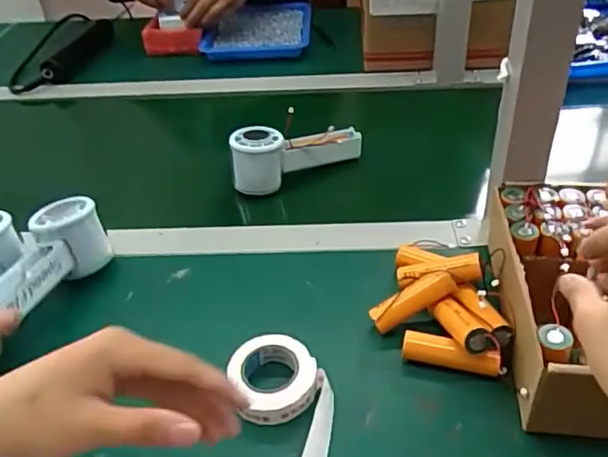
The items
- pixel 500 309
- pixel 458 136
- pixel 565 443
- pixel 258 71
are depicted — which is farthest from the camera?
pixel 258 71

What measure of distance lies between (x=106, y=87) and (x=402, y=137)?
1.465 feet

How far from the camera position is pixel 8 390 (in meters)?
0.282

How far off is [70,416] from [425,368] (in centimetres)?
26.2

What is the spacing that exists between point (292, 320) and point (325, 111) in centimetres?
41.4

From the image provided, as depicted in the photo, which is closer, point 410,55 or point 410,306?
point 410,306

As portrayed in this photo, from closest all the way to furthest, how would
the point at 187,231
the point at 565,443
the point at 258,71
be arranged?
the point at 565,443, the point at 187,231, the point at 258,71

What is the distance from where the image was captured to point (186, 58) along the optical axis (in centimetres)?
89.9

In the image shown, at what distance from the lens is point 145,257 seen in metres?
0.560

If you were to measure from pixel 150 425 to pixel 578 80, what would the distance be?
2.402 feet

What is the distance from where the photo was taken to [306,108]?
824 mm

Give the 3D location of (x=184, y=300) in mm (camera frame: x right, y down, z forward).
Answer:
(-108, 64, 522)

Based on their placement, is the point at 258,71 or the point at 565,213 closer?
the point at 565,213

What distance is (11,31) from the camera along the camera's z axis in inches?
43.20

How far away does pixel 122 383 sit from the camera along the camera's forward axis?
1.009ft

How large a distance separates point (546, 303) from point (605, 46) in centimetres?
59.7

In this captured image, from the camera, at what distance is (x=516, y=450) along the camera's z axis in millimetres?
389

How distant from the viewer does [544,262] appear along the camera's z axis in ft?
1.386

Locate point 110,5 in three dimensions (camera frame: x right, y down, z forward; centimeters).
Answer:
(-35.6, -41.1, 105.4)

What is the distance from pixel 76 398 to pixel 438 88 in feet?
2.156

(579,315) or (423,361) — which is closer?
(579,315)

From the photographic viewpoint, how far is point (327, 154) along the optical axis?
64.4 centimetres

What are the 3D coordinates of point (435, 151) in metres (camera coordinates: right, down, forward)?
(0.185, -0.108, 0.797)
